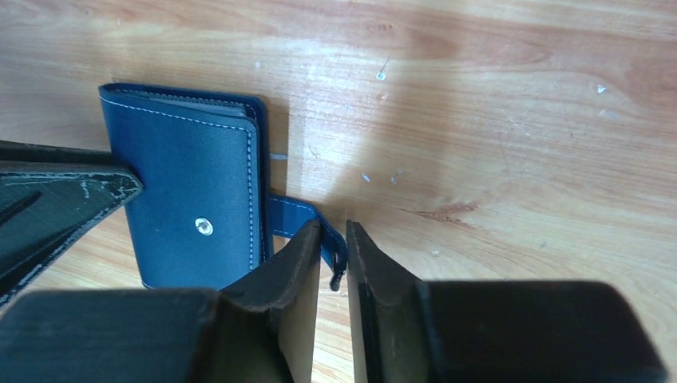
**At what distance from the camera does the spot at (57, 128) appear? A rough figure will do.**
17 cm.

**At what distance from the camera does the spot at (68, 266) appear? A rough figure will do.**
22 cm.

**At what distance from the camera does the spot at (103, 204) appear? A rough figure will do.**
15 cm.

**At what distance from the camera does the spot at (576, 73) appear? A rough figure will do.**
11 cm.

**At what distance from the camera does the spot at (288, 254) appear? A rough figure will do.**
10 cm.

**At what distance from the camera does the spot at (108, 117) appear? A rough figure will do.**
15 cm.

